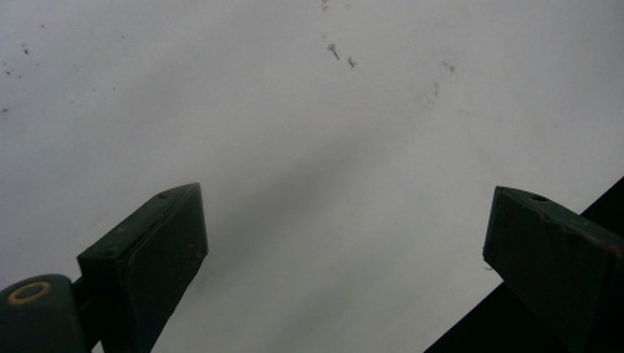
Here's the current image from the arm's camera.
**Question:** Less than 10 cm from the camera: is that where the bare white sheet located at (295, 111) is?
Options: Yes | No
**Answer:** No

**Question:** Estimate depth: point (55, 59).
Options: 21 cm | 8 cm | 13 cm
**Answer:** 13 cm

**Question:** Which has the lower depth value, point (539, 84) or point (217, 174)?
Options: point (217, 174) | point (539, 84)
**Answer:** point (217, 174)

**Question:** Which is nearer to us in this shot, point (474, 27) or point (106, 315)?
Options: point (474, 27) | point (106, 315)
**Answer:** point (106, 315)

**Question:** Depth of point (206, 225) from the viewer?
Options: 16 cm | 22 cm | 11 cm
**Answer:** 16 cm

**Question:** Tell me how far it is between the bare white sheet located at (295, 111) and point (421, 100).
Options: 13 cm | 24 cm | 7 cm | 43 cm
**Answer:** 7 cm

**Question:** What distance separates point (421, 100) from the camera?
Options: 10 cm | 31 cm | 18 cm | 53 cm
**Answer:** 18 cm

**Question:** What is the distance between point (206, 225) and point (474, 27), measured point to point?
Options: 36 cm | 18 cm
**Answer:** 18 cm

